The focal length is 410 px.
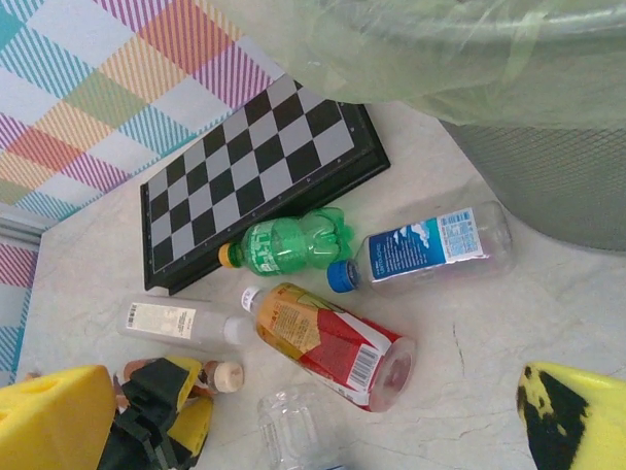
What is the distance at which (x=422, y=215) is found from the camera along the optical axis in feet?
1.30

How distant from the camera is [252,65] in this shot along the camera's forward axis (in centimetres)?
56.8

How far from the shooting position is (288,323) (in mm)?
366

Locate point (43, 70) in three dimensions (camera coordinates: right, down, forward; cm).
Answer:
(-36.2, -22.1, 53.3)

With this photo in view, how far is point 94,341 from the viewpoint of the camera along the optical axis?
0.64m

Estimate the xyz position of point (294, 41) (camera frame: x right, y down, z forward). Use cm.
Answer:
(-0.7, -8.0, 16.6)

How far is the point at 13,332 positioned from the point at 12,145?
407 millimetres

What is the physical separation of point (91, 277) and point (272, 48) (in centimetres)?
66.2

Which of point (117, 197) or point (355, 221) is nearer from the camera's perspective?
point (355, 221)

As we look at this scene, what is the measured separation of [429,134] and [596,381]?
37.1 cm

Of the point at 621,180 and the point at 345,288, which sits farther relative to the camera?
the point at 345,288

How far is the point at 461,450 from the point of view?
12.62 inches

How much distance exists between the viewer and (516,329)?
32.4 cm

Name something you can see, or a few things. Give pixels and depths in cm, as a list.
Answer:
- black-and-grey checkerboard (262, 179): 47.8 cm
- orange cap (225, 256): 46.7 cm
- white label (178, 324): 45.7 cm

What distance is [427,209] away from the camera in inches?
15.61

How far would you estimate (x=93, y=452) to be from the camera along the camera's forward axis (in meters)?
0.09

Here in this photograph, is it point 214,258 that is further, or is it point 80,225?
point 80,225

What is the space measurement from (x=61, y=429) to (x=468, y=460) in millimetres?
326
